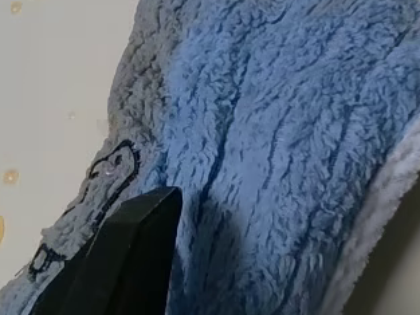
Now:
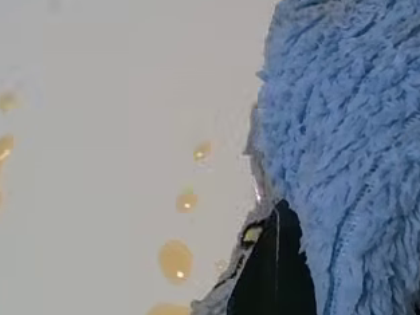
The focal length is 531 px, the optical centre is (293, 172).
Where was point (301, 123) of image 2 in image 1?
moved
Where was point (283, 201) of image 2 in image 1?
on the gripper
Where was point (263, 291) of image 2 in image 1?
on the gripper
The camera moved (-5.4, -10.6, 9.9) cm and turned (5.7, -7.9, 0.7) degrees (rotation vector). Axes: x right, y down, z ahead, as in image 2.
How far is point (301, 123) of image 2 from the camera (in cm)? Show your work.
Same point in image 1: it moved, so can't triangulate
Depth by eye: about 9.8 cm
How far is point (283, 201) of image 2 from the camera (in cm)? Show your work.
Same point in image 1: it moves with the camera, so can't triangulate
Depth by eye: about 10.0 cm
